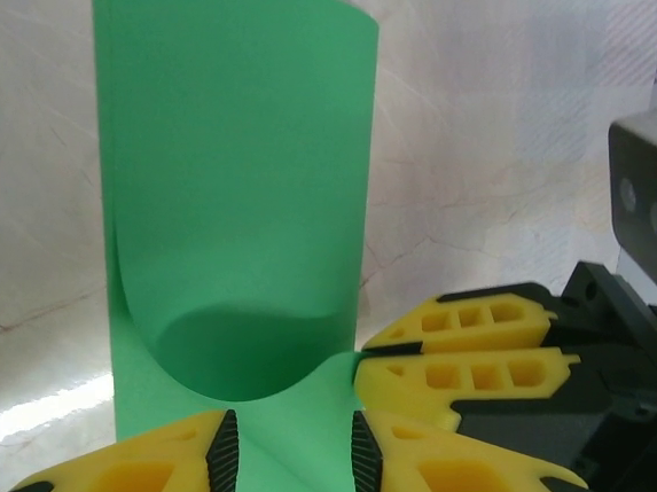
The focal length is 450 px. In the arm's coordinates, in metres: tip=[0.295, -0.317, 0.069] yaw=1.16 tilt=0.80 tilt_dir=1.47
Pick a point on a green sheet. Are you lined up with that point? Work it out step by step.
Green sheet: at (236, 90)
Spot straight below the gripper: (173, 360)
Error right in the picture ≈ 0.024 m
Error up in the picture ≈ 0.074 m
Picture right, in the arm's axes = (cos(yaw), sin(yaw)) = (cos(1.16), sin(1.16)) = (0.399, 0.917)
Picture up, in the arm's axes = (-sin(yaw), cos(yaw)) = (-0.917, 0.399)
Move = error right * picture right + error up * picture up = 0.024 * (0.399, 0.917) + 0.074 * (-0.917, 0.399) = (-0.058, 0.052) m
Goal = tip + move = (0.295, -0.317) + (-0.058, 0.052) = (0.237, -0.265) m
Distance to move = sqrt((-0.058)^2 + 0.052^2) = 0.078 m
Lined up (within 0.02 m)? 0.078 >= 0.02, so no
